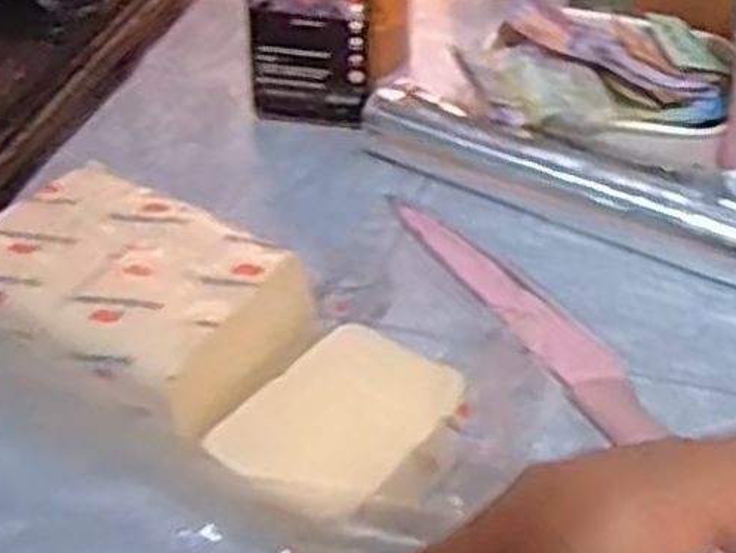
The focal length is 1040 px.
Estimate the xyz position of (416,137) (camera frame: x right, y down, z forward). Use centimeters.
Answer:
(3.2, -8.6, 63.9)

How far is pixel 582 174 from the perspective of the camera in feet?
1.951

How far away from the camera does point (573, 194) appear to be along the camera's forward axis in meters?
0.602

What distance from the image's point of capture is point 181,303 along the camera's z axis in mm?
489

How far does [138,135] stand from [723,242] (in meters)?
0.373

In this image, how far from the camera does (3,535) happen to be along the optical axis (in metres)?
0.504

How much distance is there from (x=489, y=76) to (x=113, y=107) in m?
0.249

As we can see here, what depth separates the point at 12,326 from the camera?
0.511 metres

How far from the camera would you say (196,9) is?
31.88 inches

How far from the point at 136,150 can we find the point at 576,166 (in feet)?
0.909

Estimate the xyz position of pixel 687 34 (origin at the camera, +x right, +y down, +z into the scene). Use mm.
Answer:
(210, -159, 646)

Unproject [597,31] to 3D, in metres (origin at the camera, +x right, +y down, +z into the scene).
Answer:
(0.154, -0.164, 0.670)

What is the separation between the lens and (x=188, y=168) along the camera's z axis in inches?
26.68

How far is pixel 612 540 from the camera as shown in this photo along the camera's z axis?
0.787 feet

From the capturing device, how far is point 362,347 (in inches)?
20.14

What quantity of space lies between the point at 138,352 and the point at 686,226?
0.965 ft
